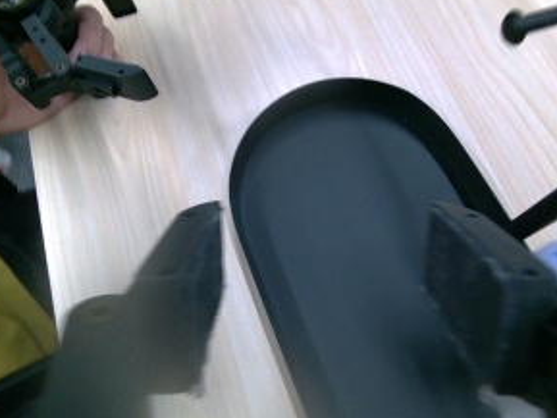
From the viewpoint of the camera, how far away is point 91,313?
0.070 m

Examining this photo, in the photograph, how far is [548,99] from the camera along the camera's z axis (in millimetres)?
303

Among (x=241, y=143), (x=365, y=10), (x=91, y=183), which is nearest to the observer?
(x=241, y=143)

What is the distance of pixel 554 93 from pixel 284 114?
0.201m

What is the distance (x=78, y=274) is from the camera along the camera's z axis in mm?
291

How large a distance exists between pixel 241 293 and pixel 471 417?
0.511ft

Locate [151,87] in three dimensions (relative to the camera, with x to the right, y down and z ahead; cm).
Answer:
(-6.8, -6.5, 22.5)

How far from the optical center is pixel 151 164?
0.314 m

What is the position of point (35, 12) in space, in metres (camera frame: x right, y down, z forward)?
(-0.139, -0.113, 0.241)

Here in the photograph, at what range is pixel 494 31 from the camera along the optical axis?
1.073 feet

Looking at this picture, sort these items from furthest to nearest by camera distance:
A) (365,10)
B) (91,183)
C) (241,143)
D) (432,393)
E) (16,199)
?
(16,199) > (365,10) > (91,183) > (241,143) > (432,393)

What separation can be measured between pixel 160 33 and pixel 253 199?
0.569 ft

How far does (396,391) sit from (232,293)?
11.8cm

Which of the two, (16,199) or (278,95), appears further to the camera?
(16,199)

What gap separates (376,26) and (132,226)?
0.248 m

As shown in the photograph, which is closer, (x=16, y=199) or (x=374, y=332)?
(x=374, y=332)

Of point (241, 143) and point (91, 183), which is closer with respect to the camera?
point (241, 143)

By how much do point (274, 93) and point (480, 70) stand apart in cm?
16.0

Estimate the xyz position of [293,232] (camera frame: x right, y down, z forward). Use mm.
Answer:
(11, 16, 287)

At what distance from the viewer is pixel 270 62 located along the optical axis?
336 millimetres

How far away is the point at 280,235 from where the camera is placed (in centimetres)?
28.7

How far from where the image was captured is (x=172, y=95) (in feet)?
1.092

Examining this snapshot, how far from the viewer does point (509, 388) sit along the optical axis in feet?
0.230
